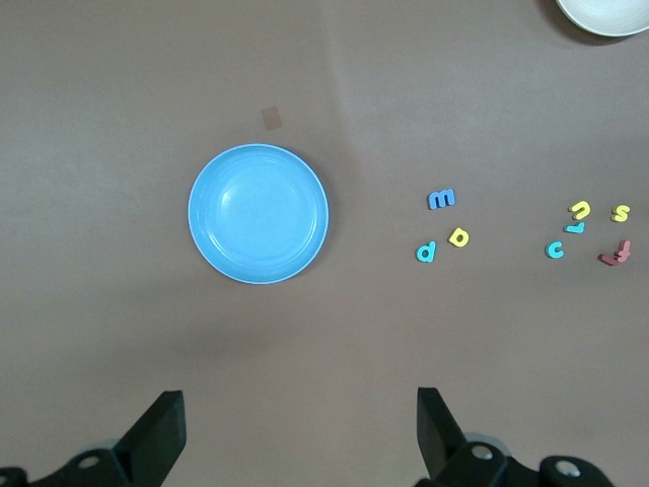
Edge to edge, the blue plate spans 195 millimetres.
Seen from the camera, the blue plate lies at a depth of 566 millimetres.
